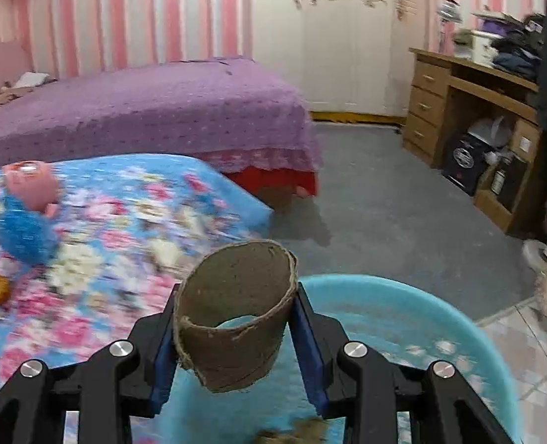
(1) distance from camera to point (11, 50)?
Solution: 173.6 cm
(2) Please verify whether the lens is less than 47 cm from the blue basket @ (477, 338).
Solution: yes
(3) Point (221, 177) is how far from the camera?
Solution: 48.7 cm
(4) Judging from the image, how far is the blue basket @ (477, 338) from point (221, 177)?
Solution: 41.9 cm
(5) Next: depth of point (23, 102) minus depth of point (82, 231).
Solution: 96.0 cm
